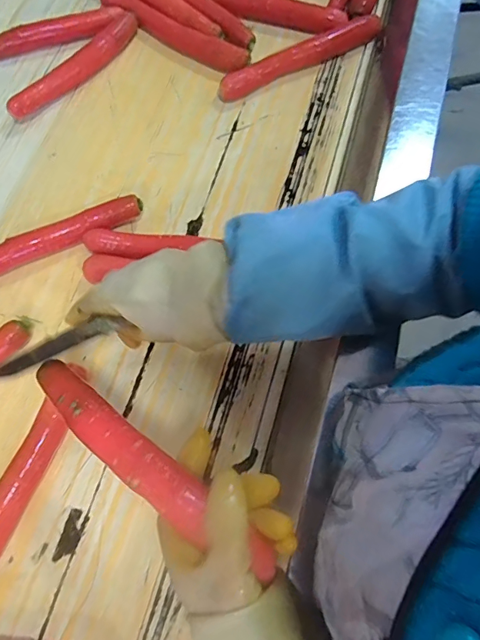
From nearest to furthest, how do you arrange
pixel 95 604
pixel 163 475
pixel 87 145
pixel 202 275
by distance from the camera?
pixel 163 475
pixel 202 275
pixel 95 604
pixel 87 145

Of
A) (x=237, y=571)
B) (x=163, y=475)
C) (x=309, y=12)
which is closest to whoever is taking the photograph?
(x=237, y=571)

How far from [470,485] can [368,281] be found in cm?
17.5

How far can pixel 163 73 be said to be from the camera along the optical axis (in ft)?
2.070

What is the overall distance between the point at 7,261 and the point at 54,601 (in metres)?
0.367

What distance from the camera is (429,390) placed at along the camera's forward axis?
225 millimetres

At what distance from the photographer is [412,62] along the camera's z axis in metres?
0.515

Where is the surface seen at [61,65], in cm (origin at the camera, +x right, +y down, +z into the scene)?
(-26.4, -37.7, 61.7)

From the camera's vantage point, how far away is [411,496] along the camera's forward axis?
0.215 metres

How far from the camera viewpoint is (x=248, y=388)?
0.507m

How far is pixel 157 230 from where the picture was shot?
558mm

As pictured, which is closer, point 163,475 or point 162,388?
point 163,475

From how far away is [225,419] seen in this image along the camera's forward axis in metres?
0.494

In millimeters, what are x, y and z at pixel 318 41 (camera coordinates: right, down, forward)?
(110, -397, 623)

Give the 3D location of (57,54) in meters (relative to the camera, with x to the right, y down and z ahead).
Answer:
(-0.274, -0.398, 0.625)

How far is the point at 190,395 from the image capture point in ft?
1.612

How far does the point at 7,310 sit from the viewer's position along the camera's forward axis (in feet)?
1.708

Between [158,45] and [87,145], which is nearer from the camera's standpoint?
[87,145]

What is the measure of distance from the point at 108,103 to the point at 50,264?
256 mm

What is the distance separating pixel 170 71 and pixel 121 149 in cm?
15.1

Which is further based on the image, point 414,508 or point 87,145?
point 87,145

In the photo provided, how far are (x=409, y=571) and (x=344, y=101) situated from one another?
607 mm

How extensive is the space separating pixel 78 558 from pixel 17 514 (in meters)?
0.077
